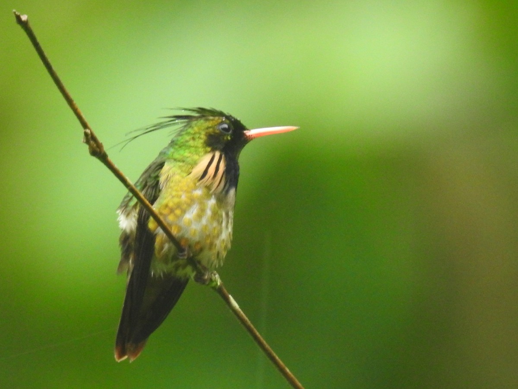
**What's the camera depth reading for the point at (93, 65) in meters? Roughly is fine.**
0.22 metres

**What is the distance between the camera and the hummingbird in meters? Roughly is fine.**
0.21 metres

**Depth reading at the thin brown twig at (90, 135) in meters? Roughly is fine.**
0.16 metres

